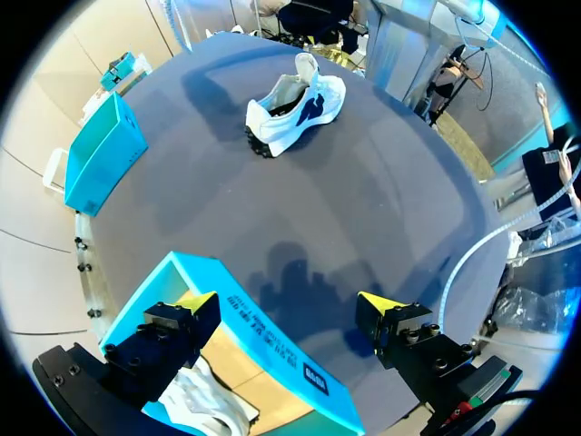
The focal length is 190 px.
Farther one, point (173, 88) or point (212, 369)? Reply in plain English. Point (173, 88) is the farther one.
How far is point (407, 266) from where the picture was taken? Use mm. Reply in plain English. 316 mm from the camera.
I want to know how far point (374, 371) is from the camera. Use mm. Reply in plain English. About 267 mm from the camera.
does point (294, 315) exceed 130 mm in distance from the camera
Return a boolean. true
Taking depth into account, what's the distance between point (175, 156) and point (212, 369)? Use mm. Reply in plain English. My estimate is 490 mm.
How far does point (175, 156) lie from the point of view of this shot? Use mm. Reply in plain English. Estimated at 401 mm.
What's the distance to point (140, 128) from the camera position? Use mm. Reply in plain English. Close to 448 mm.
